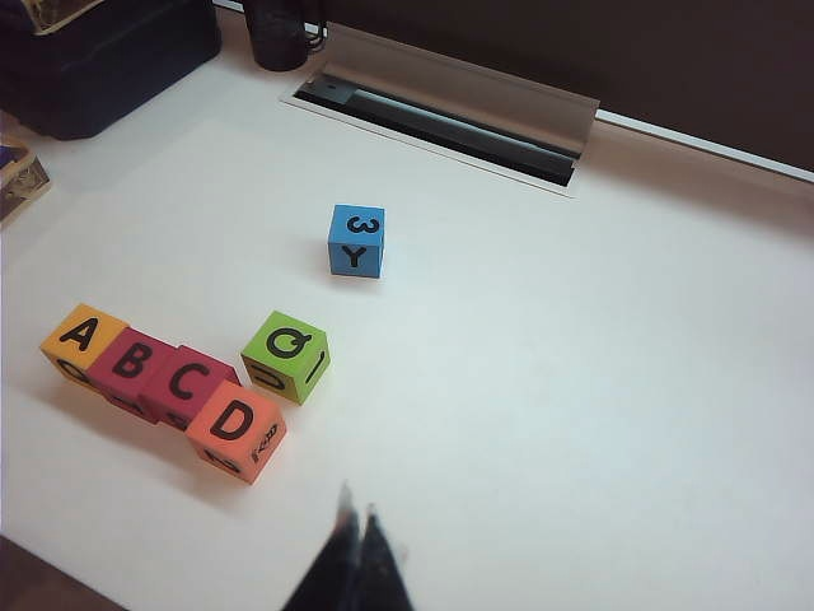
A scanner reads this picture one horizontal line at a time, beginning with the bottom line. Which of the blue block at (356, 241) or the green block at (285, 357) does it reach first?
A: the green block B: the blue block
A
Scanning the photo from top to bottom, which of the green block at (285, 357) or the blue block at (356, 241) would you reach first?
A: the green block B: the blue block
B
